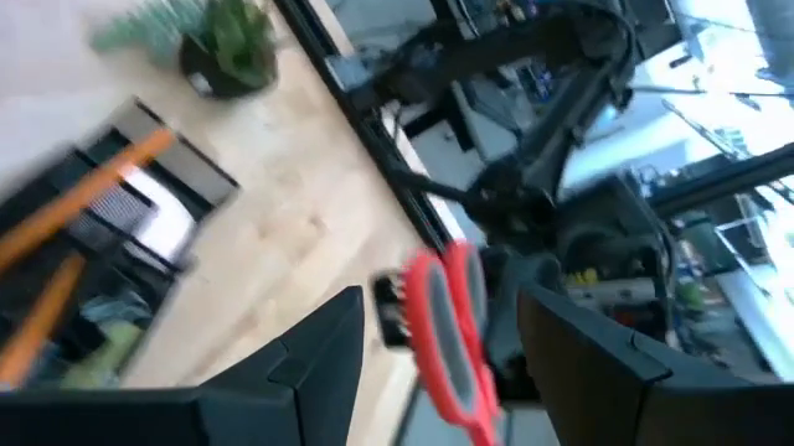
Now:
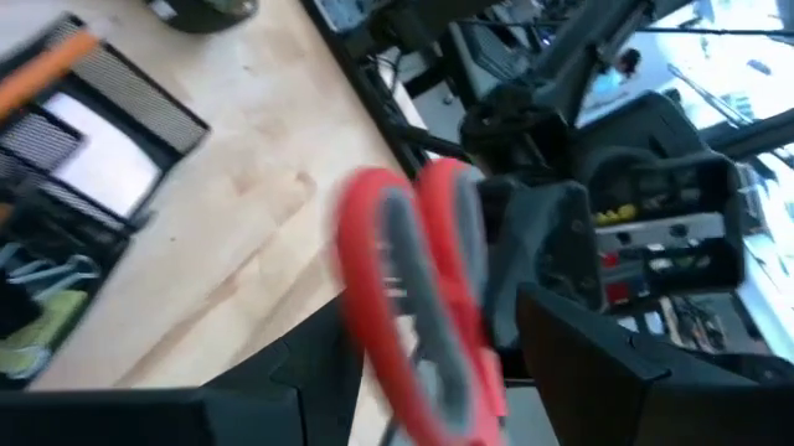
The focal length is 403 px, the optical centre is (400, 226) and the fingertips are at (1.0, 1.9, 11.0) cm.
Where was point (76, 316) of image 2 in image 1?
[131, 348]
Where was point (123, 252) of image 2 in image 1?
[168, 291]
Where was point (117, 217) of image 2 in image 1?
[165, 262]
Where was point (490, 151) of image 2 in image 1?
[489, 216]
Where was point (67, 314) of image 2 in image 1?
[123, 346]
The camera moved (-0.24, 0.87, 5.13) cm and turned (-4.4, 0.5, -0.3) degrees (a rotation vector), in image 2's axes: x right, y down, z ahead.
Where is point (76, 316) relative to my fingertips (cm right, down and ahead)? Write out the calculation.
Same point in image 1: (131, 348)
Lens distortion: small
With the camera's turn undone = (131, 348) rotated by (4.4, -0.5, 0.3) degrees = (131, 314)
Shift in x = 131 - 76 = 55 px
Pixels from centre = 131 - 400 = -269 px
Depth = (focal length * move right - pixels from centre * move ahead) / shift = (403 * (-0.24) - (-269) * 5.13) / 55 = (-96.72 - (-1379.97)) / 55 = 1283.25 / 55 = 23.3 cm
Right of the camera: about -19.0 cm
Down from the camera: about 5.3 cm
Offset = (right, down, depth) - fingertips = (-19.0, 5.3, 23.3) - (1.0, 1.9, 11.0) = (-20.0, 3.4, 12.3) cm
Between the fingers? no
